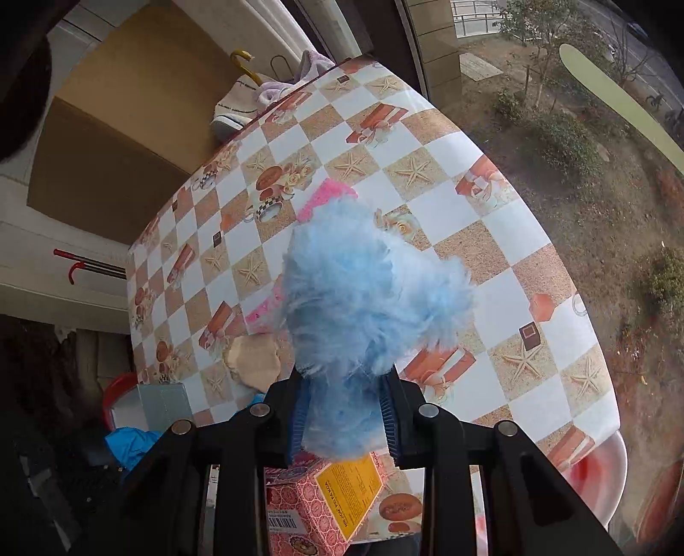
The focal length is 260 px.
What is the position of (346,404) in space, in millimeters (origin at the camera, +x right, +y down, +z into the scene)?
(1, 47, 103)

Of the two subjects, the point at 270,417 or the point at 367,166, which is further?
the point at 367,166

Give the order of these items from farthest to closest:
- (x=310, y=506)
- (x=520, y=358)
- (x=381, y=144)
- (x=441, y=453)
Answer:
(x=381, y=144) > (x=520, y=358) > (x=310, y=506) > (x=441, y=453)

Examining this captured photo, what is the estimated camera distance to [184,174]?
583mm

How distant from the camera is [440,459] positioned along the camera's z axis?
0.053 meters

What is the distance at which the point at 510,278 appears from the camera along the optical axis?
0.776 ft

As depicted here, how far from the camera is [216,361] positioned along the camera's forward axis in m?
0.360

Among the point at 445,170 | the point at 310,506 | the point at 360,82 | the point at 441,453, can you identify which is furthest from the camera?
the point at 360,82

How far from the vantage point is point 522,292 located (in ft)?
0.751

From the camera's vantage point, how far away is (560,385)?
193 millimetres

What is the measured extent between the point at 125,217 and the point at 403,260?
3.339ft

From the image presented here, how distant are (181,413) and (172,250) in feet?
1.048

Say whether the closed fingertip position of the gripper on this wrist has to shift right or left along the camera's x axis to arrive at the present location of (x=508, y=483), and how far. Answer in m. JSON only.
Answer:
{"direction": "right", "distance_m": 0.038}

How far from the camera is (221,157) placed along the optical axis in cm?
44.1

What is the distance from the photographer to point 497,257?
245mm

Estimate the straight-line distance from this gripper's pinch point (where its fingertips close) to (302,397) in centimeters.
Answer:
4.1

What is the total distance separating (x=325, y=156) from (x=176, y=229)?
353mm

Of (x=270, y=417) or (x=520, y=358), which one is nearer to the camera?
(x=270, y=417)

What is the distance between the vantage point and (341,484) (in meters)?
0.170

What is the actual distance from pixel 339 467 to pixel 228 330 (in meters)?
0.259

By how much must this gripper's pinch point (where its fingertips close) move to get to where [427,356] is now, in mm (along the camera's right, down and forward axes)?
(85, 30, 129)

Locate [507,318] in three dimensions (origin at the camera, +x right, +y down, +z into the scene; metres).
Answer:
(0.166, 0.027, 0.232)

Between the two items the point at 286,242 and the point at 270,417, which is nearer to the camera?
the point at 270,417

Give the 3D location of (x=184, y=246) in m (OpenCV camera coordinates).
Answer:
(-0.314, -0.090, 0.441)

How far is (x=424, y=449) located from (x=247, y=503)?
0.049 metres

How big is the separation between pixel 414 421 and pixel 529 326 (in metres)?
0.223

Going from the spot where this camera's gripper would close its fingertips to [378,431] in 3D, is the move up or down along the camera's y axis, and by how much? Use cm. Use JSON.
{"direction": "down", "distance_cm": 2.9}
